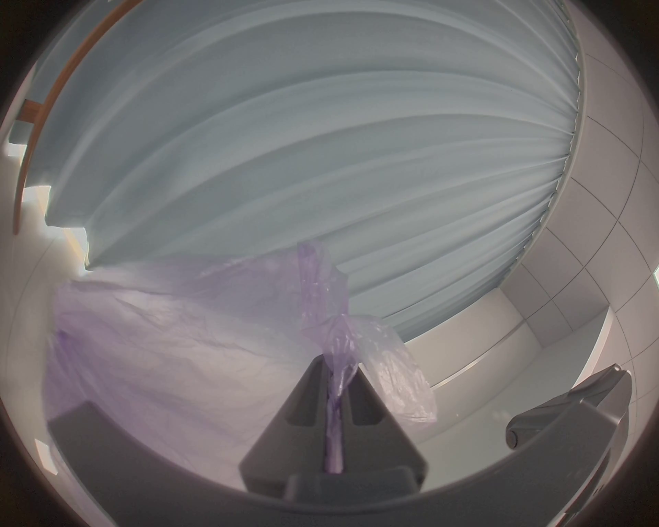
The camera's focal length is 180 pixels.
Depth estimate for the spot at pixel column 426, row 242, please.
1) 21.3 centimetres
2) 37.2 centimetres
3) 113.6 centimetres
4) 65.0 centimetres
4)
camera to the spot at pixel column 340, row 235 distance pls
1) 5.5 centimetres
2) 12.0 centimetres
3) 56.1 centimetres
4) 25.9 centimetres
3)
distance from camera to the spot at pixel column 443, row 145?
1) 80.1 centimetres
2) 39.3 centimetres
2)
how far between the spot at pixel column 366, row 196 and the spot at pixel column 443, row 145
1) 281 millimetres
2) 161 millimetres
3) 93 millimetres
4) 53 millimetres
1)
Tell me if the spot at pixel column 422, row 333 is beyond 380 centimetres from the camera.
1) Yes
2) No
2)
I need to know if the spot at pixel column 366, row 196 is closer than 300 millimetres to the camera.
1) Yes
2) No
2)
